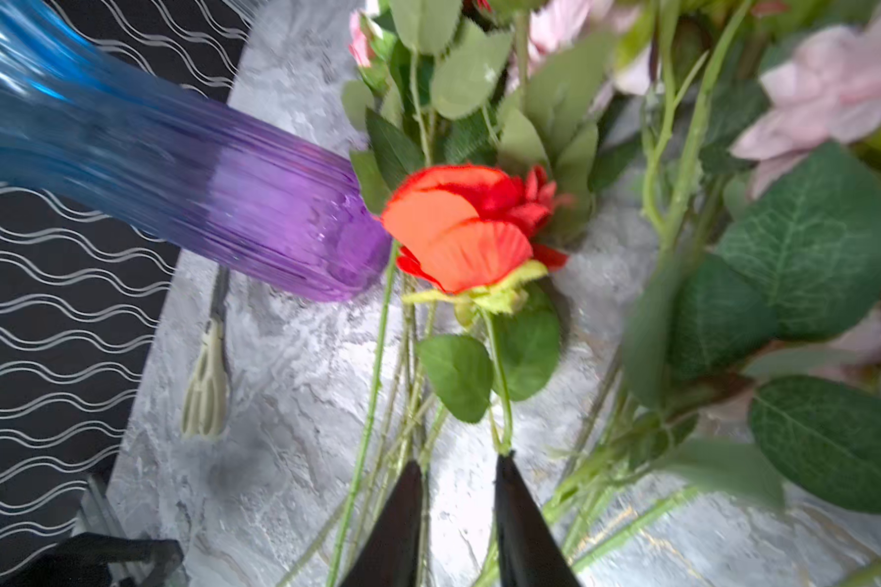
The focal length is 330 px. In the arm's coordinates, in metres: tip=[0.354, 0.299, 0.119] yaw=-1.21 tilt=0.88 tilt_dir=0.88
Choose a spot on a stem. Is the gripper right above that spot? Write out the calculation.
Stem: at (358, 477)
Going straight down, the gripper lands at: (554, 433)
Gap right in the image: about -0.148 m
Gap up in the image: about -0.037 m
Image right, in the arm's axes = (cos(yaw), sin(yaw)) = (cos(-1.21), sin(-1.21)) = (0.353, -0.936)
Image up, in the arm's axes = (-sin(yaw), cos(yaw)) = (0.936, 0.353)
Move = gap right * image right + gap up * image up = -0.148 * (0.353, -0.936) + (-0.037) * (0.936, 0.353) = (-0.087, 0.125) m
Target = tip + move = (0.354, 0.299) + (-0.087, 0.125) = (0.267, 0.424) m
Distance to move = sqrt((-0.087)^2 + 0.125^2) = 0.152 m
Lined up (within 0.02 m)? 0.152 >= 0.02, so no
